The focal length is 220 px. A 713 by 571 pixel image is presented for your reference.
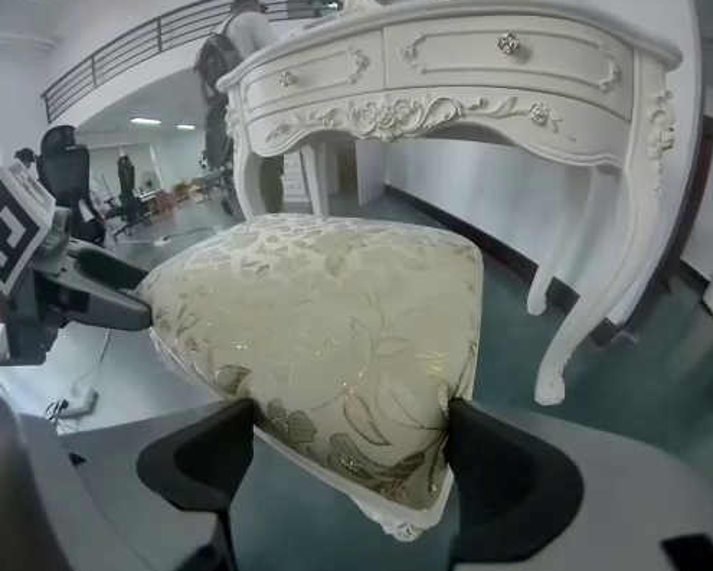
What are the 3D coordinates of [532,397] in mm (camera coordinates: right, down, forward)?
(515, 326, 487)

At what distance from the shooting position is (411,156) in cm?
147.5

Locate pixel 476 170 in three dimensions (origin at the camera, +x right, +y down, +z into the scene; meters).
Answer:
(0.639, -0.619, 1.004)

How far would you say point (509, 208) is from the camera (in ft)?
2.92

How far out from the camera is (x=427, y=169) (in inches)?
53.74

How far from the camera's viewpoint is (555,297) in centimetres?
72.6

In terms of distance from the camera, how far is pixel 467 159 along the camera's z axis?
1.03 metres

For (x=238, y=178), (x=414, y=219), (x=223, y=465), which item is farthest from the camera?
(x=414, y=219)

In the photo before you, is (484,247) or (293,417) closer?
(293,417)

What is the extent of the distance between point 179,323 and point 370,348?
110 millimetres

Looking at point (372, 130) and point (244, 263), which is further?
point (372, 130)

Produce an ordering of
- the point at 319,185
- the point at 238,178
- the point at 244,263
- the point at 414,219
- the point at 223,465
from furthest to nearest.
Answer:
the point at 414,219, the point at 319,185, the point at 238,178, the point at 244,263, the point at 223,465

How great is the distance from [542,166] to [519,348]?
2.423ft

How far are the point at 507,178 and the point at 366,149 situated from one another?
1.16m

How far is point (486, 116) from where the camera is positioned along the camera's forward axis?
25.4 cm

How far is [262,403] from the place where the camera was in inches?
2.91

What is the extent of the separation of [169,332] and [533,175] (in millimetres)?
1172

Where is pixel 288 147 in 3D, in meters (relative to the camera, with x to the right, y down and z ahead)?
(-0.157, -0.319, 0.445)

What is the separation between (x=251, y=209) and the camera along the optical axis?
620 millimetres

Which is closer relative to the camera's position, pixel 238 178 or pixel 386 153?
pixel 238 178

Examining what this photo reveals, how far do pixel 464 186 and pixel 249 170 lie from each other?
110.6cm

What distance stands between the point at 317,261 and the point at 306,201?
200.5 cm

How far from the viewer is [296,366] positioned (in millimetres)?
82
